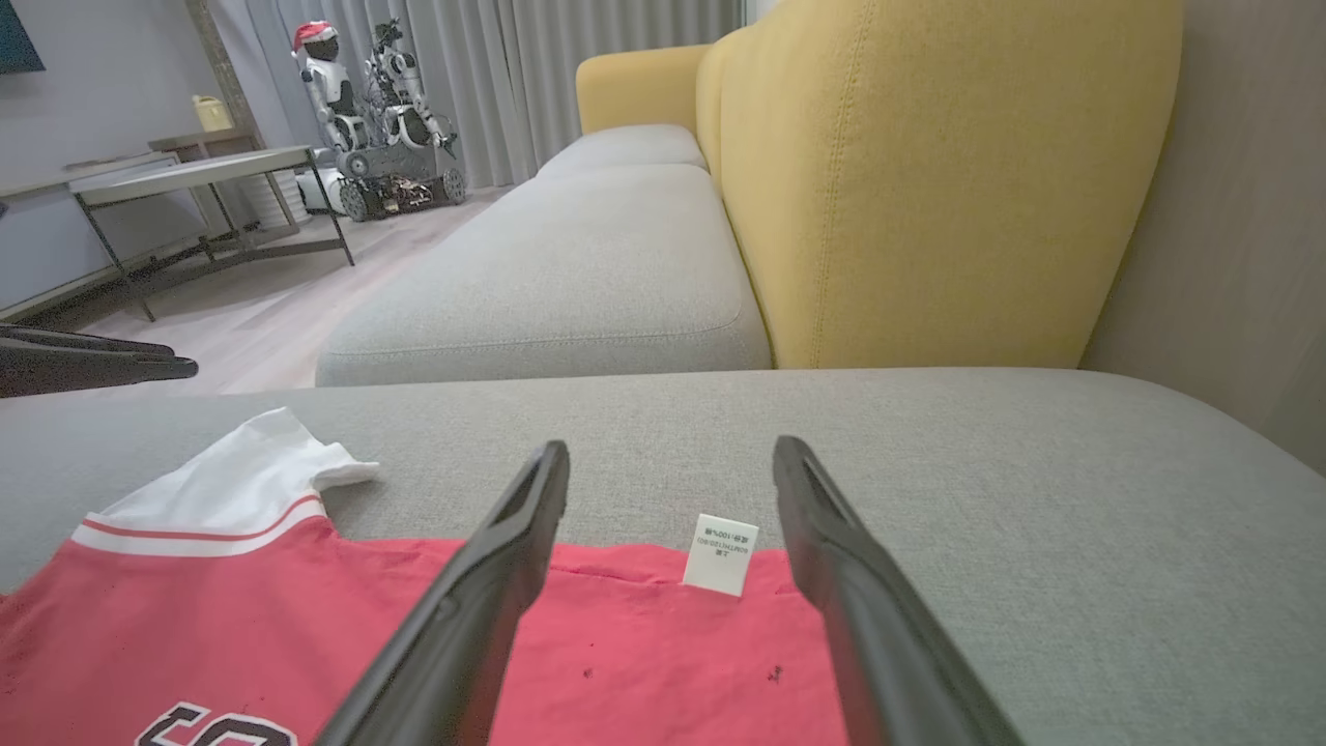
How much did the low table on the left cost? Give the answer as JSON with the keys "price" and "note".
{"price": null, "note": "The photo doesn't show what the table cost, so I can't tell."}
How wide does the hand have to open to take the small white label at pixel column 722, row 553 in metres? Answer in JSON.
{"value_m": 0.026}
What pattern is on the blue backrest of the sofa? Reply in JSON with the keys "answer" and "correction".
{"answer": "The backrest is plain, with no printed pattern.", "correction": "The backrest is yellow, not blue."}
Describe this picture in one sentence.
A gripper's two dark fingers reach over a red garment with white trim lying on a grey seat, with a sofa, a table and robots by a curtain in the background.
